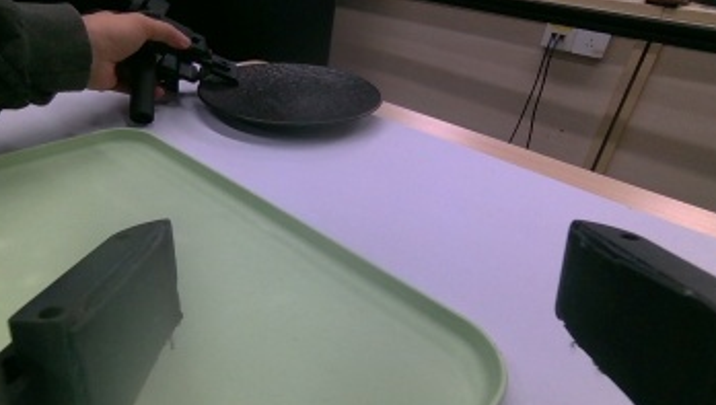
Tell me whether point column 634, row 272 is closer to the camera than point column 511, row 13. Answer in JSON.
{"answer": true}
Camera-to-point column 692, row 70 range in feet? A rough figure will do. Answer in JSON.
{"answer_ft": 4}
Along the viewing direction, how far away is point column 256, row 40 in feet? A rough figure will do. Answer in JSON.
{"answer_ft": 4}
How far from point column 603, row 77 is point column 256, row 40 in feet? A rough figure will do. Answer in JSON.
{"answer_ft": 3}
camera to point column 694, row 68 distance pls
Report lengths in feet. A rough figure will do. Answer in JSON.
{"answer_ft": 4}
